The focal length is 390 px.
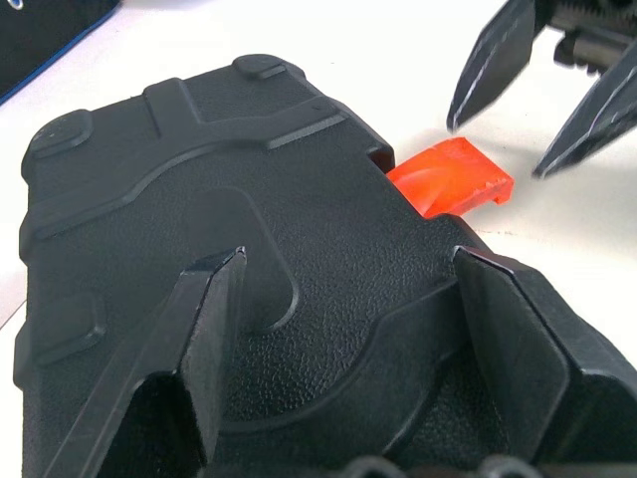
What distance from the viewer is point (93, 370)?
0.101 meters

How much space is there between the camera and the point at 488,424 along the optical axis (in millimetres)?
85

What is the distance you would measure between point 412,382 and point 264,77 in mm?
153

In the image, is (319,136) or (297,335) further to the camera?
(319,136)

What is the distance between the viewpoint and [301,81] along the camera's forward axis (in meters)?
0.182

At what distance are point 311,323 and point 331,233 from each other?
0.099ft

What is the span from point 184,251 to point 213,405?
0.062 metres

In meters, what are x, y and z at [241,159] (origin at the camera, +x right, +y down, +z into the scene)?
(-0.028, -0.030, 0.147)

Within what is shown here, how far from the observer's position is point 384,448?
83mm

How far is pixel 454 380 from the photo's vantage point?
91 millimetres

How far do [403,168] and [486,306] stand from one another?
0.222 feet

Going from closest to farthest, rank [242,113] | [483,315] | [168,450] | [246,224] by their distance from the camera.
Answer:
1. [168,450]
2. [483,315]
3. [246,224]
4. [242,113]

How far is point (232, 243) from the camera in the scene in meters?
0.121

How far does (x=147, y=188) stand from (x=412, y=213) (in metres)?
0.094

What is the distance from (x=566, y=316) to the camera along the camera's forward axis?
0.066m

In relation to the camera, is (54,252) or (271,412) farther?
(54,252)

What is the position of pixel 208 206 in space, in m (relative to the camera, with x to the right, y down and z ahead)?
(-0.037, -0.011, 0.133)

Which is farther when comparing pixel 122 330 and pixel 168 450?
pixel 122 330

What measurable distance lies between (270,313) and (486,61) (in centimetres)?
11.7

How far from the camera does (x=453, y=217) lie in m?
0.120

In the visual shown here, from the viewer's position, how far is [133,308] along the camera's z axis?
11.1cm

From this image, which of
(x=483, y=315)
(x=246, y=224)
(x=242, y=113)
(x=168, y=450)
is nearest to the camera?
(x=168, y=450)

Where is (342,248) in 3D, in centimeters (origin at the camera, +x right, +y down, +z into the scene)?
(0.7, 0.3, 11.5)
